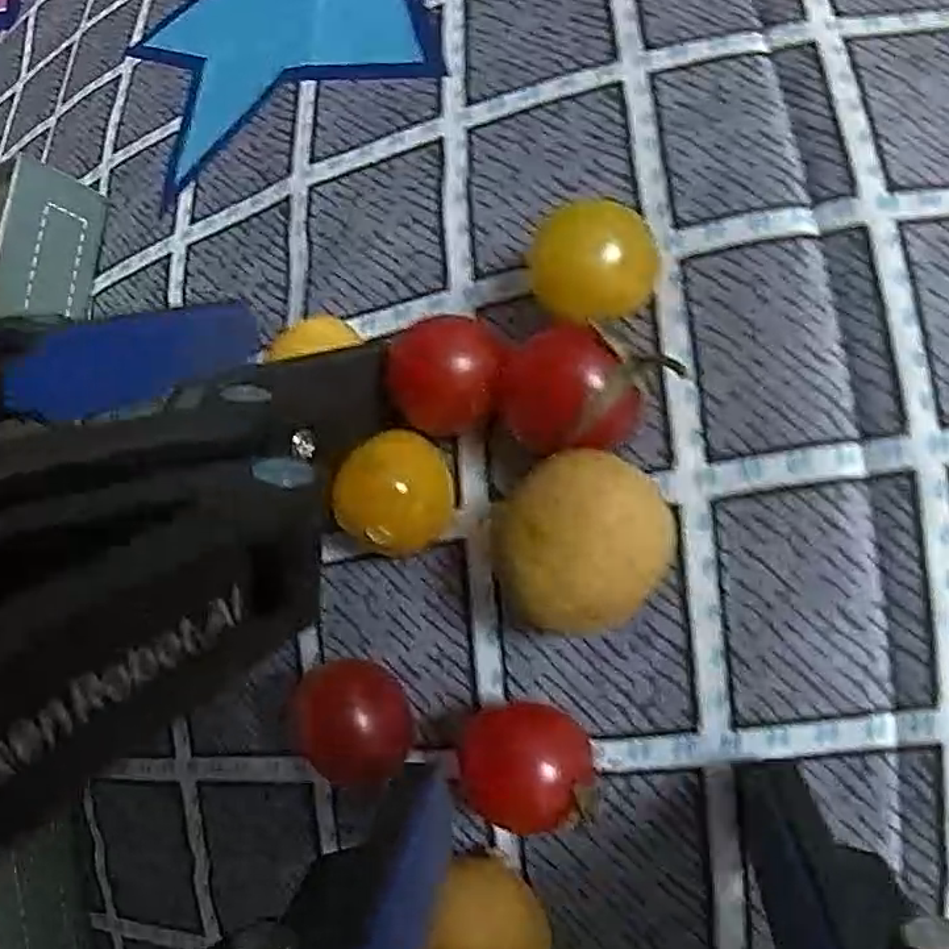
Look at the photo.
Is it wrong to say that the blue star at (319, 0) sits right of the red tomato at (523, 754) from the camera's point of view? yes
Panning a tight window horizontally from the blue star toward the red tomato at (523, 754): is that a pan to the left or right? right
